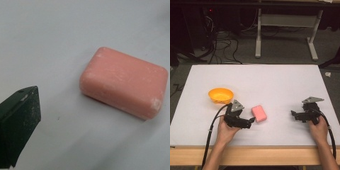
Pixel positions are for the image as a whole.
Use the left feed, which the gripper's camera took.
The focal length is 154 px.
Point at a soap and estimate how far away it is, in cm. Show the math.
Pixel: (124, 82)
Opposite edges: (86, 66), (163, 97)
Size in pixels = √((163 − 86)² + (97 − 66)²) = 83 px
True size ≈ 7.4 cm
Distance from the camera = focal length × true size ÷ size in pixels = 154 × 7.4 ÷ 83 = 13.7 cm
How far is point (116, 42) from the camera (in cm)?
21.3
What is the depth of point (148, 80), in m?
0.141
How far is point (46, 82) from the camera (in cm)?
16.6
